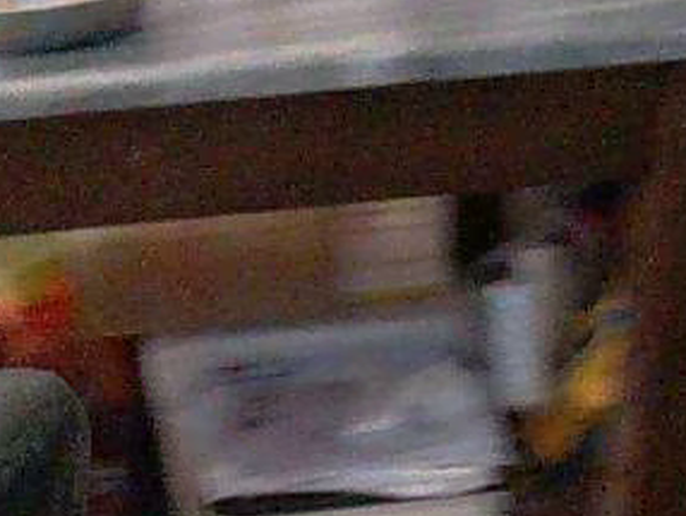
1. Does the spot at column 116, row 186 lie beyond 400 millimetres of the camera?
yes
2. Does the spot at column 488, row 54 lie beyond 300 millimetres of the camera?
yes
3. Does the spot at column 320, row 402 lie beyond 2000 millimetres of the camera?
no
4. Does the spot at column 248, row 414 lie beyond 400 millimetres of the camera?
yes
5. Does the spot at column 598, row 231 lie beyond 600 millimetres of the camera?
yes
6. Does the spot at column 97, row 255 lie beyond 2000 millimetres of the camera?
no
